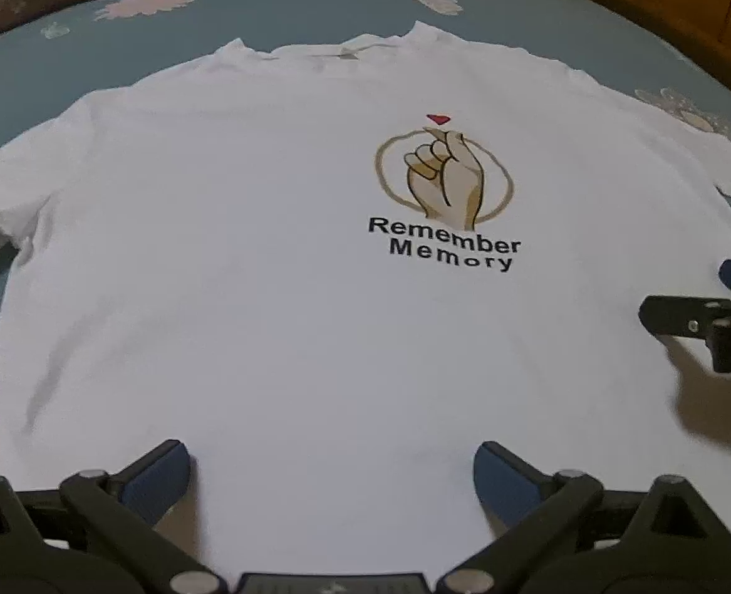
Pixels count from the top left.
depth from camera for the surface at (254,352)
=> About 17.1cm.
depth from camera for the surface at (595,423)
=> About 16.4cm.
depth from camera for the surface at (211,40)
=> About 39.3cm.
